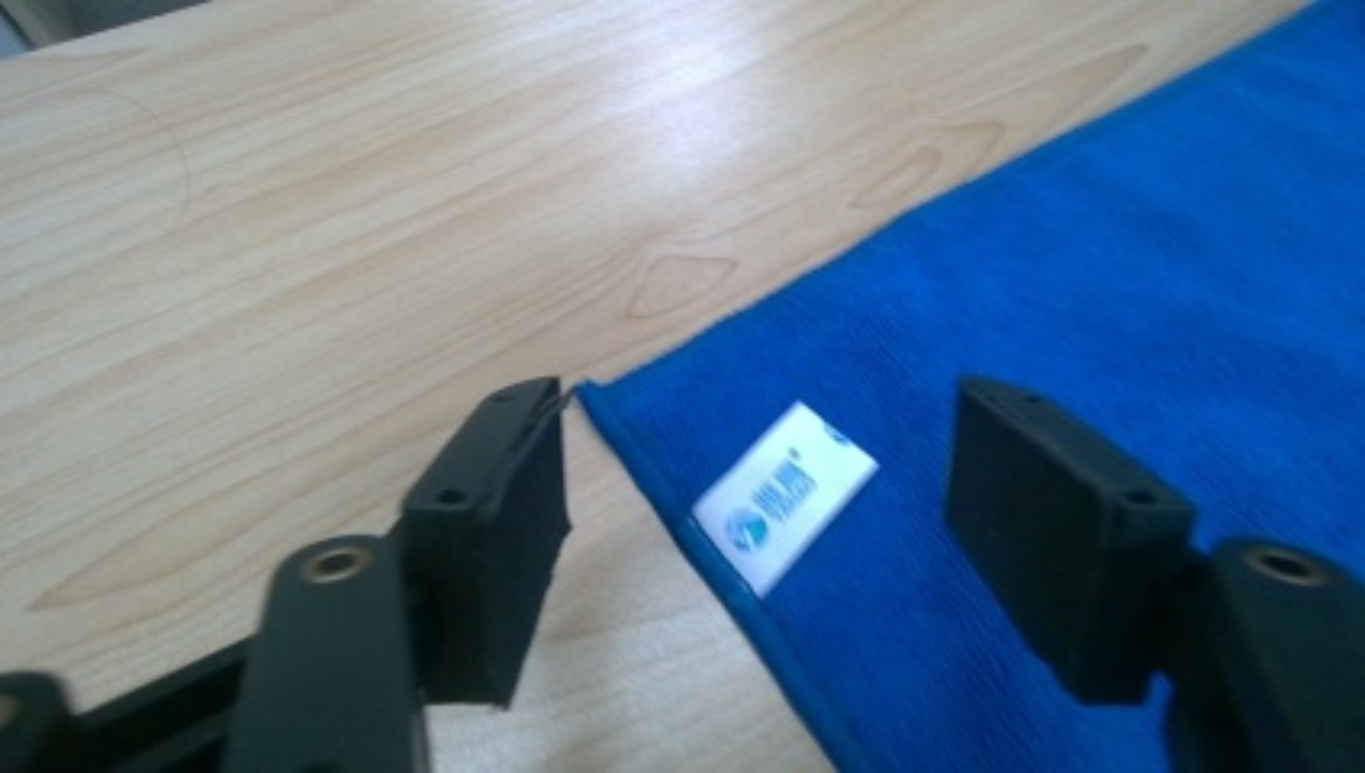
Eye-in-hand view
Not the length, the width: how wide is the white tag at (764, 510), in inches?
0.8 inches or so.
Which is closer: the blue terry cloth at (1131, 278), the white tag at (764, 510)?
The white tag, by the look of it.
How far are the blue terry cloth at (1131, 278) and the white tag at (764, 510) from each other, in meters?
About 0.112 meters apart.
